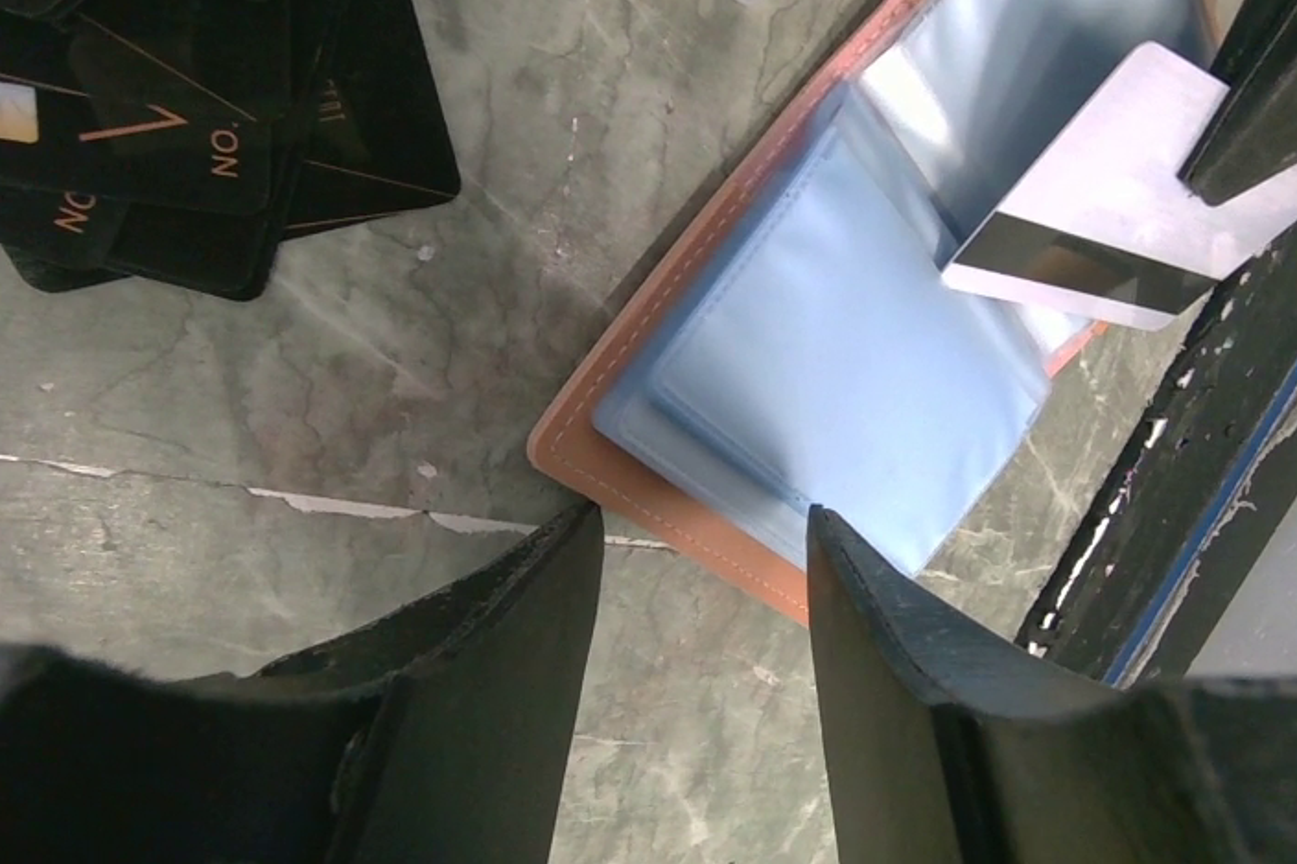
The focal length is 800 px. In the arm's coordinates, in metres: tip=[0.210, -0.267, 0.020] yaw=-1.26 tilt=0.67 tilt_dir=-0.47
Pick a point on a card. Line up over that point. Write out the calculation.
Card: at (380, 170)
Spot straight below the gripper: (690, 511)
Offset right in the image: about -0.044 m
Offset up in the image: about 0.065 m
Image right, in the arm's axes = (cos(yaw), sin(yaw)) = (cos(-1.26), sin(-1.26)) = (0.306, -0.952)
Image up, in the arm's axes = (-sin(yaw), cos(yaw)) = (0.952, 0.306)
Move = offset right * image right + offset up * image up = -0.044 * (0.306, -0.952) + 0.065 * (0.952, 0.306) = (0.048, 0.062) m
New position = tip + move = (0.210, -0.267) + (0.048, 0.062) = (0.258, -0.205) m
Length of the move = sqrt(0.048^2 + 0.062^2) = 0.078 m
Lined up before the move (within 0.02 m)? 0.078 >= 0.02, so no
